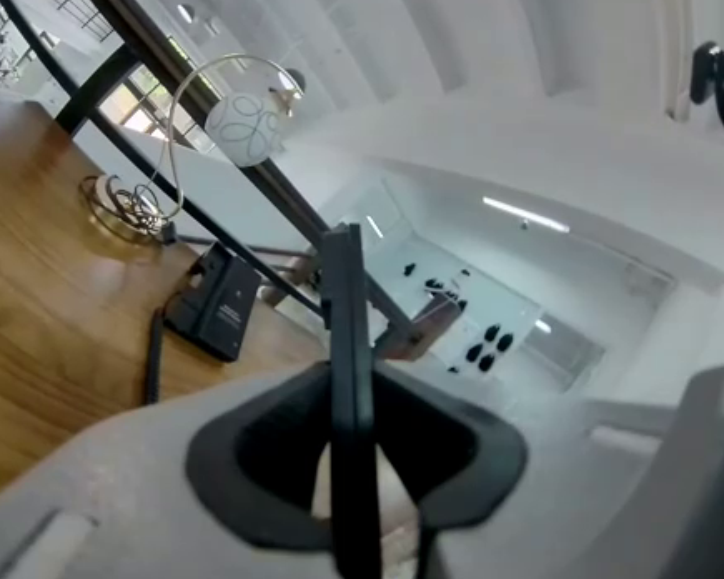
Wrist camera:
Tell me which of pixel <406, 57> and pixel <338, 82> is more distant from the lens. Pixel <338, 82>.
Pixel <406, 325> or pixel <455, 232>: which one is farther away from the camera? Pixel <455, 232>.
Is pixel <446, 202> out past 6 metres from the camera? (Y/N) N.
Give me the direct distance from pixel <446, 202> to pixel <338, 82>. Around 3.44 metres.
